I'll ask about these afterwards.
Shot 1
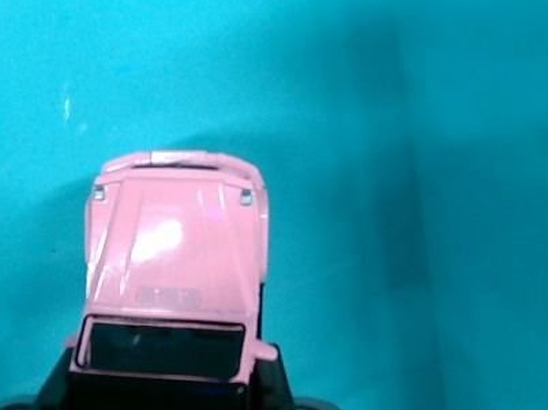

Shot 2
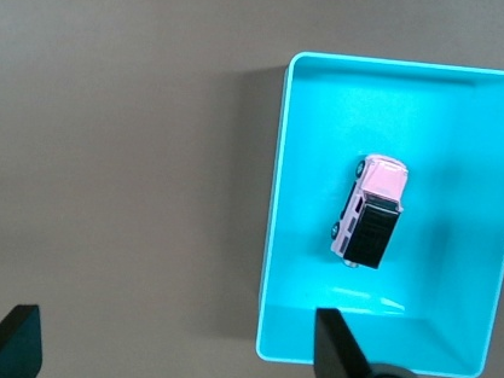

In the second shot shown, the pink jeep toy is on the right.
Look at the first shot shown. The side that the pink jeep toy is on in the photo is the left.
